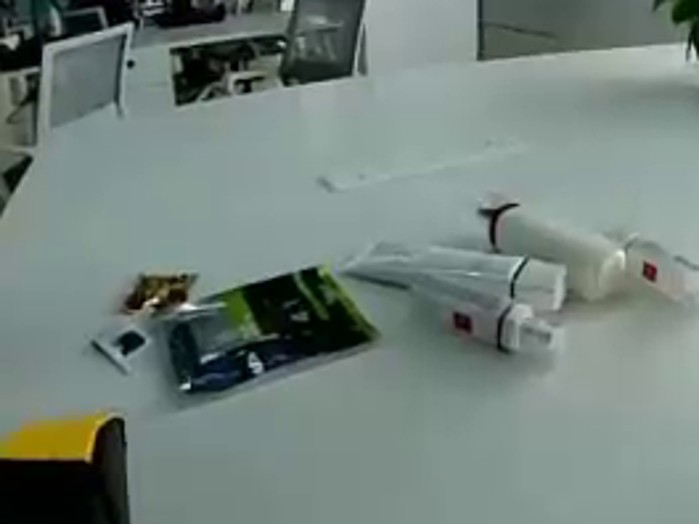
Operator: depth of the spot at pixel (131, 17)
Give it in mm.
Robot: 3815mm.
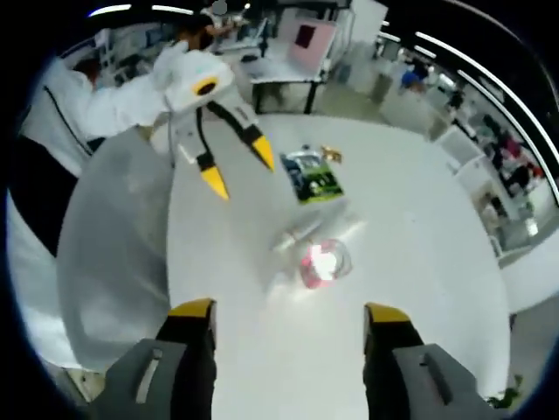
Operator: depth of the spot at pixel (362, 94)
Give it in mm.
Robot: 2822mm.
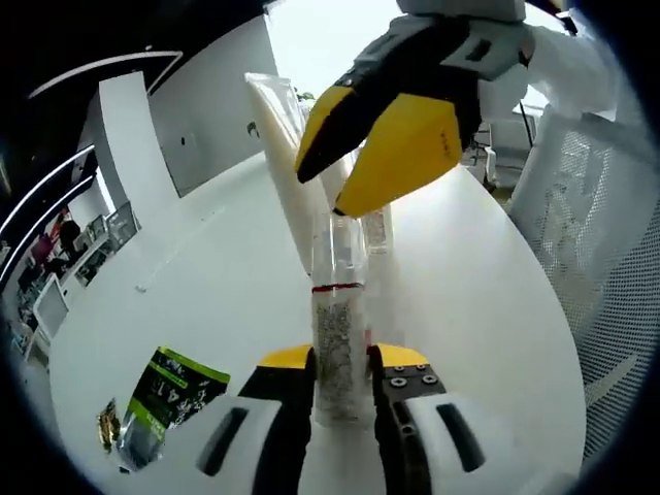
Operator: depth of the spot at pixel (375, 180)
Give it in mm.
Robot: 62mm.
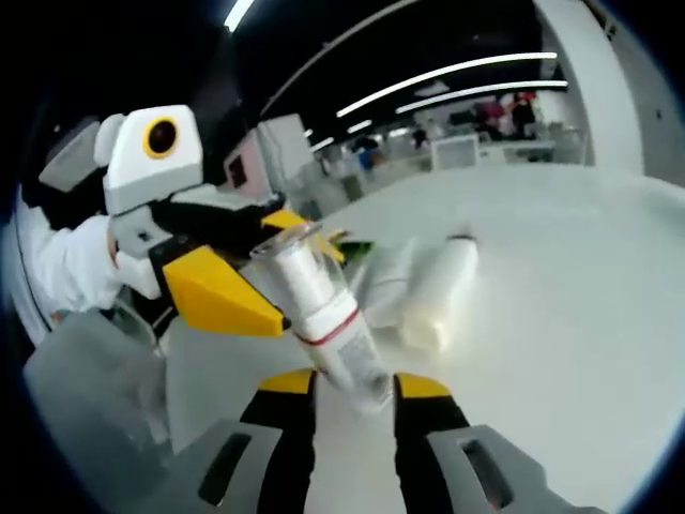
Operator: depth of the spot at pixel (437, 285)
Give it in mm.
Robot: 167mm.
